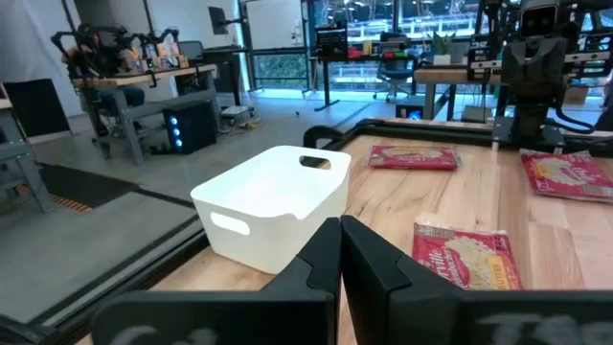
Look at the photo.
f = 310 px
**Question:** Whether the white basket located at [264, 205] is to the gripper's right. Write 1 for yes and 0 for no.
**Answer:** 0

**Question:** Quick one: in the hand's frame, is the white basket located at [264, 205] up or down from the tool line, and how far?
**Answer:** 15.5 cm down.

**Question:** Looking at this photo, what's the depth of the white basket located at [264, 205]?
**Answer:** ~48.8 cm.

